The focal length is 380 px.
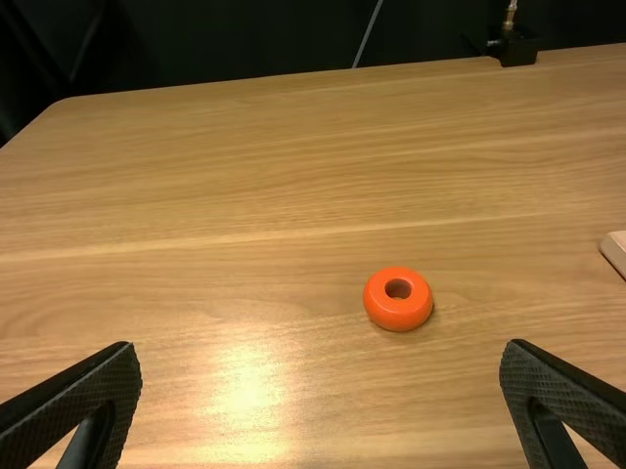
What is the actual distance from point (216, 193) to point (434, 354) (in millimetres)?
242

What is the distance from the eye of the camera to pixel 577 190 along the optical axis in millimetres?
322

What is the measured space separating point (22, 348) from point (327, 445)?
21.4 centimetres

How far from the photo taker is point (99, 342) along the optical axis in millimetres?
252

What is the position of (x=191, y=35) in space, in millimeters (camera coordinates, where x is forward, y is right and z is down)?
(594, -196, -309)

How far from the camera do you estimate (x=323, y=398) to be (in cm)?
21.2

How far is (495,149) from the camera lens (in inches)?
14.88

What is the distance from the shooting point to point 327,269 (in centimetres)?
28.3

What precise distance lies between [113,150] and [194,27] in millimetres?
267

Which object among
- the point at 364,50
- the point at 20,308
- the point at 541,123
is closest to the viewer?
the point at 20,308

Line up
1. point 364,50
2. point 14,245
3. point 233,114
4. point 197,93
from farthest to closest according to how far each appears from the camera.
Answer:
point 364,50 → point 197,93 → point 233,114 → point 14,245

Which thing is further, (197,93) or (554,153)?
(197,93)

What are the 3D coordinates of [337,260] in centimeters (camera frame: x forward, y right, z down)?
(28.8, 1.6, 2.1)

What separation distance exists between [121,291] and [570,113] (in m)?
0.48

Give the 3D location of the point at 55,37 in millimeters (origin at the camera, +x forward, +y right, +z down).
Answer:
(573, -395, -296)

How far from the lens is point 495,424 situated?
19.4 cm

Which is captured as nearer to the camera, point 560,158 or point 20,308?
point 20,308

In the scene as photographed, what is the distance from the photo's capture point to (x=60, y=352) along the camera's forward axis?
24.9cm

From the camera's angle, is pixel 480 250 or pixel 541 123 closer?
pixel 480 250

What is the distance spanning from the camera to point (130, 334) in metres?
0.25

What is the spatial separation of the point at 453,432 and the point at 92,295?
260 millimetres

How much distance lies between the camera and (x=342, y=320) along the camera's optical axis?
0.25 meters

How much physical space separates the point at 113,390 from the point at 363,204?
0.28 m
